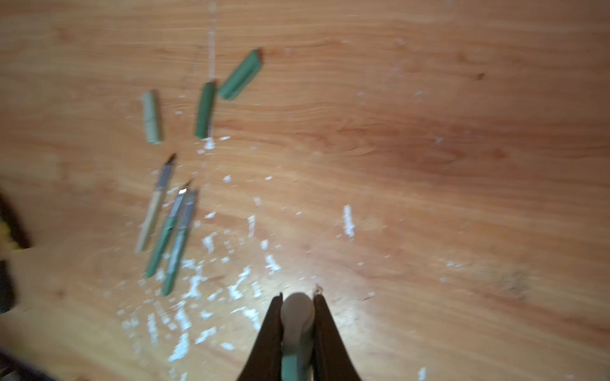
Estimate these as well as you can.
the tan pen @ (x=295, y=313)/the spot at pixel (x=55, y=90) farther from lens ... The spot at pixel (x=55, y=90)
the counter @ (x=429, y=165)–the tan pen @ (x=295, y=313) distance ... 6.9 inches
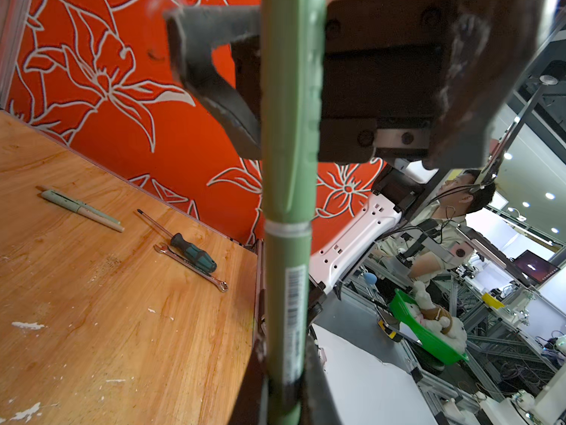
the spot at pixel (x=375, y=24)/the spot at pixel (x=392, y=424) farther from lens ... The spot at pixel (x=392, y=424)
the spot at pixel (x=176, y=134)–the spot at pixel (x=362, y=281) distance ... 34.0 inches
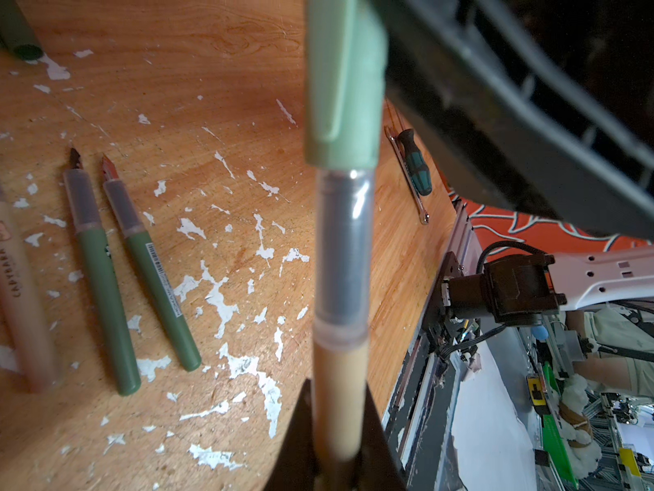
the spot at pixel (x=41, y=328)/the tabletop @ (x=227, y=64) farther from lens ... The tabletop @ (x=227, y=64)
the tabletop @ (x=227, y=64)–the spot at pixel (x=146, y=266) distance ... 7.2 inches
